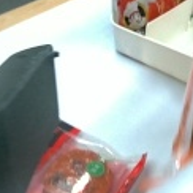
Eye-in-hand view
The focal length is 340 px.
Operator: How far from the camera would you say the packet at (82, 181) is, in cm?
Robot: It's 31.1 cm away.
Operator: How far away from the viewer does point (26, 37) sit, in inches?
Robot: About 21.1 in from the camera.
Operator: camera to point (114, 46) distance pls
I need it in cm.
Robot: It's 51.4 cm away.
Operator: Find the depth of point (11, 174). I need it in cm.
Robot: I'd say 8.3 cm.
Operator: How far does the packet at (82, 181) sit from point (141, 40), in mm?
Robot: Close to 209 mm.
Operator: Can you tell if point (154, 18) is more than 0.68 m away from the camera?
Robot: no
